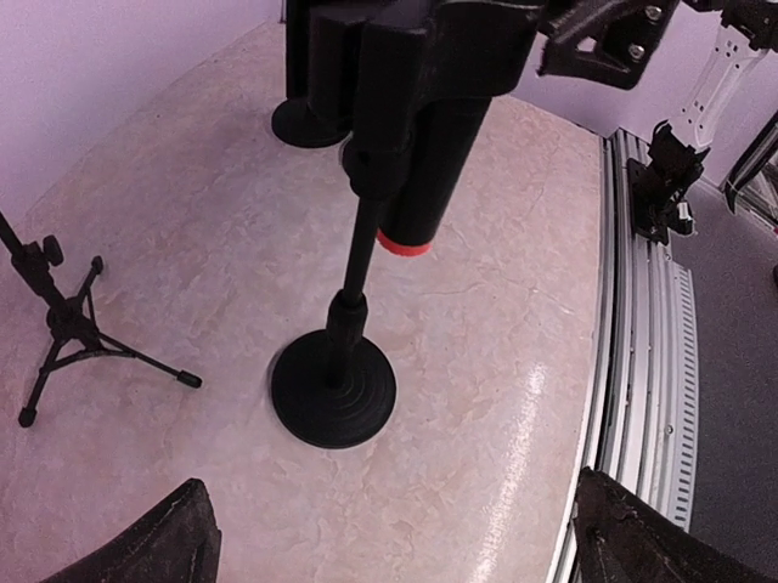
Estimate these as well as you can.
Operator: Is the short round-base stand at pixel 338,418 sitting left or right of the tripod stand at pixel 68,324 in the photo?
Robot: right
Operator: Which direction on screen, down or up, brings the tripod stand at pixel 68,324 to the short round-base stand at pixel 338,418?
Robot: down
